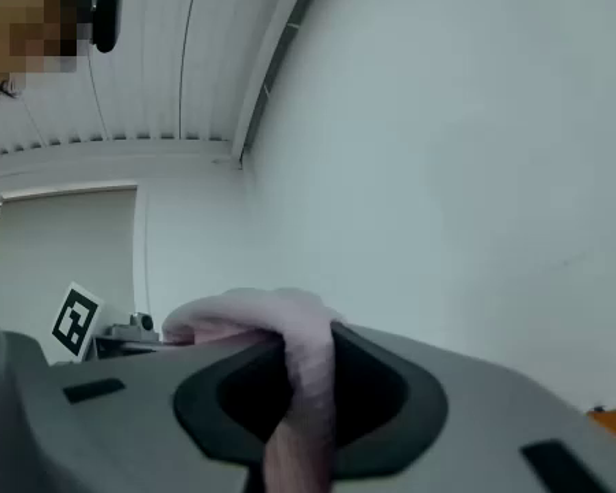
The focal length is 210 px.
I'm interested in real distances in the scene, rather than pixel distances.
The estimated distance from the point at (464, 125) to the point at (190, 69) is 1.83 m.
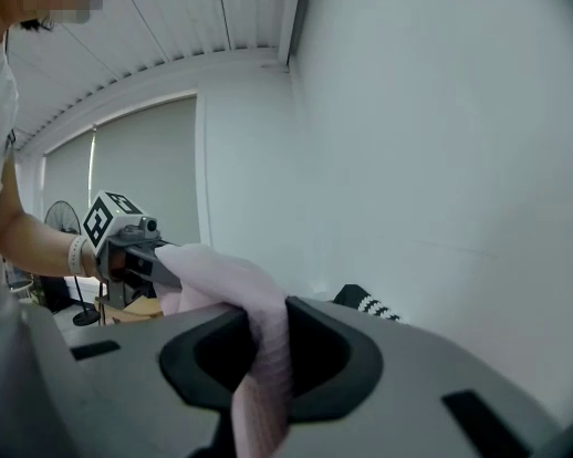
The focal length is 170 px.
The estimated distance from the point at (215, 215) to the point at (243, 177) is 0.45 m.
